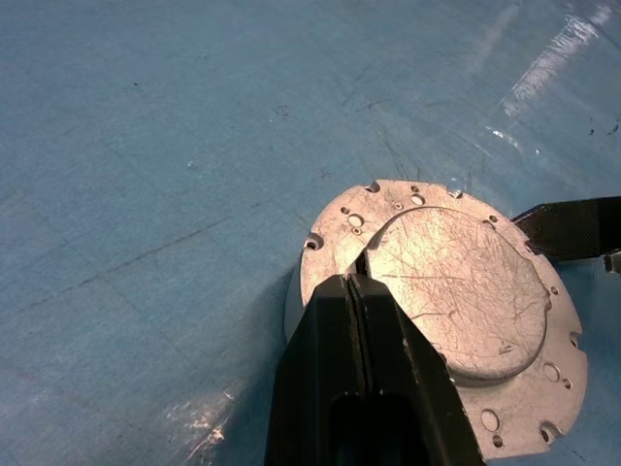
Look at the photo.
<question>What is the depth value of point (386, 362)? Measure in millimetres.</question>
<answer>Close to 65 mm.</answer>
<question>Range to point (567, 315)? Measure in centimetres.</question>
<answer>Somewhere near 11.9 cm.</answer>
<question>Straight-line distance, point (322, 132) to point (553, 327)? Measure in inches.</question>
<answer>Roughly 5.2 in.</answer>
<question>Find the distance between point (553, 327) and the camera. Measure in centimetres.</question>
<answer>11.4 cm from the camera.</answer>
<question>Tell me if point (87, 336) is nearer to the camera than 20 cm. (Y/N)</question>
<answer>Y.</answer>
